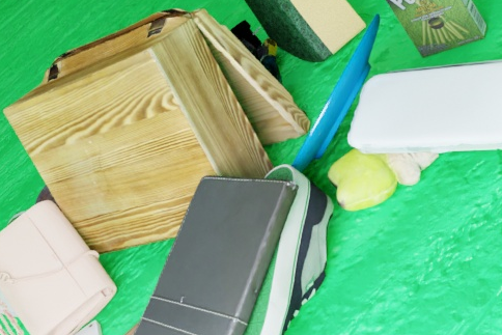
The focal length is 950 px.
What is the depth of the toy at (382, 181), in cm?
98.6
